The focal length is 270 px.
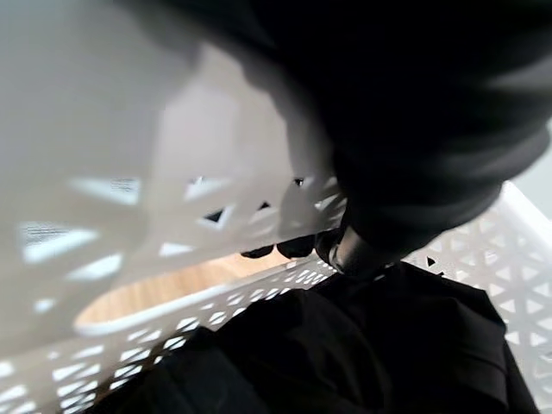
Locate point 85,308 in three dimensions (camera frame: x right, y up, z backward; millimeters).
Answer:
(-47, -21, -65)

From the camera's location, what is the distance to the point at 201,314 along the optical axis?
0.108m

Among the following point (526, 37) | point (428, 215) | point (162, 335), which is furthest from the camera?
point (162, 335)

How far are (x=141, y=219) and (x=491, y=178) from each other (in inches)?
2.94

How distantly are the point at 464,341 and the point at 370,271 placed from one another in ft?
0.252

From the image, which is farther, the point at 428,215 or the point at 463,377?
the point at 463,377

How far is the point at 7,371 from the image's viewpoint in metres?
0.065

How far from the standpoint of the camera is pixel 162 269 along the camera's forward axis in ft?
0.220

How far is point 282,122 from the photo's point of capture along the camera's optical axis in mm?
58

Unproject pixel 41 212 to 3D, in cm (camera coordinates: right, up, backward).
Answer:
(-3.7, 0.2, -4.2)

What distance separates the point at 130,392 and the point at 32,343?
0.202 feet

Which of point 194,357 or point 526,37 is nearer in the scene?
point 526,37

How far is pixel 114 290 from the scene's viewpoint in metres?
0.062

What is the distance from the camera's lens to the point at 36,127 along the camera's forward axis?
0.035 m

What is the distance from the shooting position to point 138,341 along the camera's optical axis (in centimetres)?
9.3

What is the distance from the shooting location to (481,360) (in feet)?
0.412
